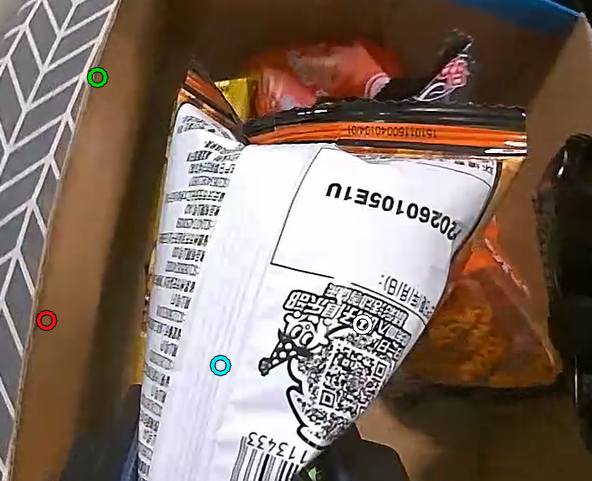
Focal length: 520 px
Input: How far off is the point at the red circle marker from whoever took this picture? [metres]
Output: about 0.149 meters
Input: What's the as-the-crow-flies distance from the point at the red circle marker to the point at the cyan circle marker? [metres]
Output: about 0.097 meters
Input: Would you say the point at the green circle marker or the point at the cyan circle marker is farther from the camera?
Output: the point at the green circle marker
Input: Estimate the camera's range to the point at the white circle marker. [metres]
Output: about 0.078 meters
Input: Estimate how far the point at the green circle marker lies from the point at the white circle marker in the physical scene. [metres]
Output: about 0.142 meters
